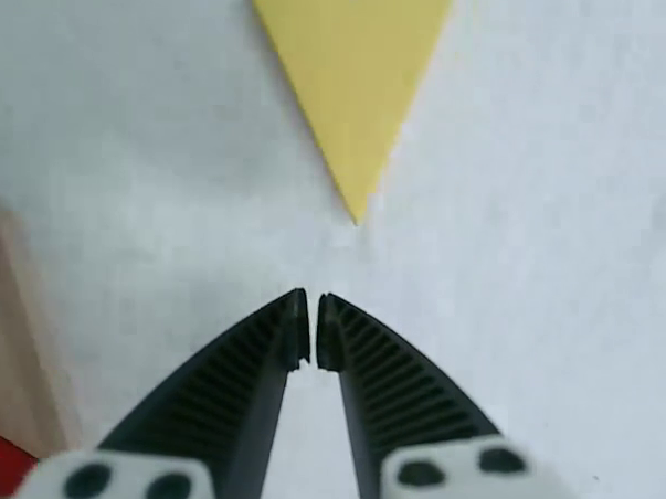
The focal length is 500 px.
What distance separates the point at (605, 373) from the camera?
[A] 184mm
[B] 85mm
[A] 184mm
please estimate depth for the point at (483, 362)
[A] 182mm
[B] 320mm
[A] 182mm
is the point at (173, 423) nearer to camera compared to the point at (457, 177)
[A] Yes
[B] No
[A] Yes
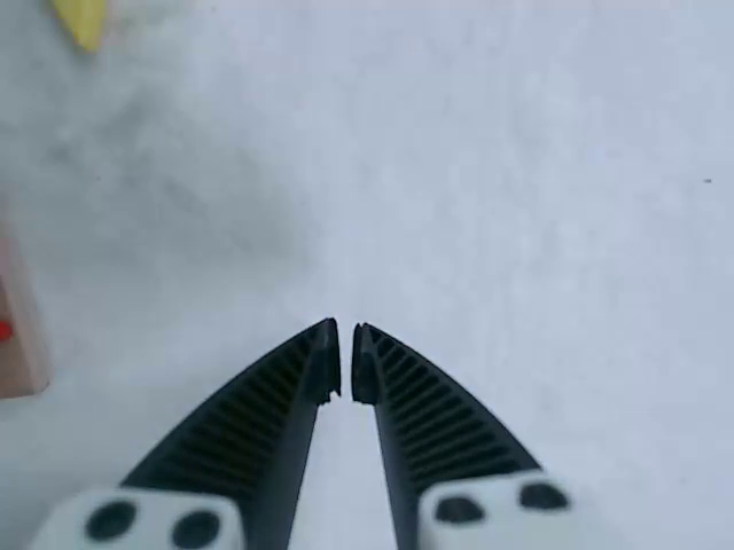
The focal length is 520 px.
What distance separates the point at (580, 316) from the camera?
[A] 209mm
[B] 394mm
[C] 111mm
[A] 209mm
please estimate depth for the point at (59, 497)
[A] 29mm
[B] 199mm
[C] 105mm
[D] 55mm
[B] 199mm
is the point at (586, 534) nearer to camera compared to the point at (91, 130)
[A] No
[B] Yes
[B] Yes
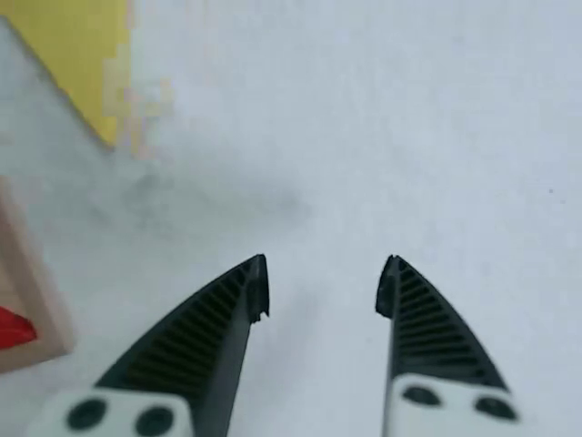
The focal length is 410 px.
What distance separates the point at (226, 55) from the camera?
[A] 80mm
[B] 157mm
[B] 157mm
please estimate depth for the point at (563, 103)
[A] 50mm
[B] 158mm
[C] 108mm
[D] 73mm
[B] 158mm
